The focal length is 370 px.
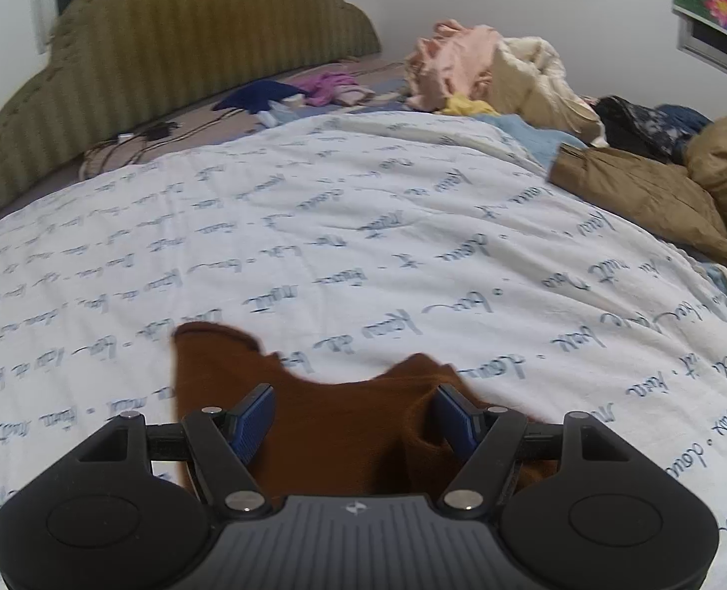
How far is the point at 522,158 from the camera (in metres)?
0.452

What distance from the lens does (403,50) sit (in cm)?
187.0

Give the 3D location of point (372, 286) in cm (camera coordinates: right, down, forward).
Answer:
(0.7, -0.7, 30.2)

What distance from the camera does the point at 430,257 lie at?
319 millimetres

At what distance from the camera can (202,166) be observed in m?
0.469

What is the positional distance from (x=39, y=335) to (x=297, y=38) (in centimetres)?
163.9

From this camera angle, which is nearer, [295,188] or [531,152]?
[295,188]

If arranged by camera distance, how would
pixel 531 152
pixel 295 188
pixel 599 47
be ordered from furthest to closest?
1. pixel 599 47
2. pixel 531 152
3. pixel 295 188

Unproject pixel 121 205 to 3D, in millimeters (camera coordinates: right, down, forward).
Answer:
(-335, -127, 430)

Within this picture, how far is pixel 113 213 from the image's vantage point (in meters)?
0.417

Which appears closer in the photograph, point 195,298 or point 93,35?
point 195,298

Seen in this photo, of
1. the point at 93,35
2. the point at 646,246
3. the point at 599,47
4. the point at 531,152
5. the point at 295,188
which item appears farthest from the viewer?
the point at 599,47

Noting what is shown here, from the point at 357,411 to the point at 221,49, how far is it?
4.745ft

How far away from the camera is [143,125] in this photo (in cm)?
99.8

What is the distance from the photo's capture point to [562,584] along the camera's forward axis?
37 mm

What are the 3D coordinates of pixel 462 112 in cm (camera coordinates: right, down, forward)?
(18.8, -34.3, 62.4)

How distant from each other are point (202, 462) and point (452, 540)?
0.053 meters

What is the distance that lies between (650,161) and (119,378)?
2.080 feet

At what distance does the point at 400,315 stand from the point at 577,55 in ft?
6.422

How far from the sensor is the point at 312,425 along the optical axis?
190 mm

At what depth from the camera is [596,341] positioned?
0.783ft

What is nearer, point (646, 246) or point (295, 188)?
point (646, 246)

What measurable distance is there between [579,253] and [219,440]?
321 millimetres
